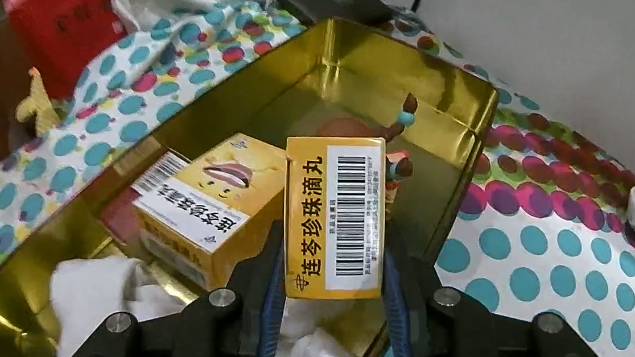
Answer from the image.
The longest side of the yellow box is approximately 5.0cm.
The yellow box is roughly 3.1cm across.
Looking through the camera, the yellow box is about 10.5cm away.
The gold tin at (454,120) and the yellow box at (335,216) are 20.3cm apart.
